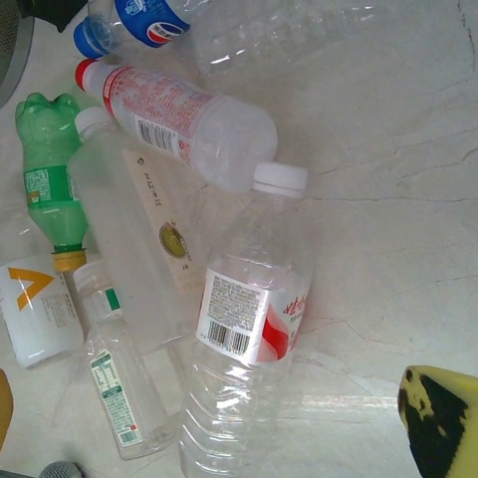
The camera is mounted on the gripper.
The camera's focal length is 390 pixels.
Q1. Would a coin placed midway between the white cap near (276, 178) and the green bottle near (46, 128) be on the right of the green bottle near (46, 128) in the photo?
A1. yes

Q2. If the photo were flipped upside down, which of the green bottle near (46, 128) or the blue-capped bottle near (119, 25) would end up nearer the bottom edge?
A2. the blue-capped bottle

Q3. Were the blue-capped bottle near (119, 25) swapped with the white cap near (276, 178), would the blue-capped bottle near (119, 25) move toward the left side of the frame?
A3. no

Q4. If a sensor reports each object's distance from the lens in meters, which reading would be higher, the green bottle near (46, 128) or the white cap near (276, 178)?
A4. the green bottle

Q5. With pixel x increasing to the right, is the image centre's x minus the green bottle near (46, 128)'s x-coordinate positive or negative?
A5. positive

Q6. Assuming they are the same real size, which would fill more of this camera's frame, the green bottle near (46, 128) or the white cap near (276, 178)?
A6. the white cap

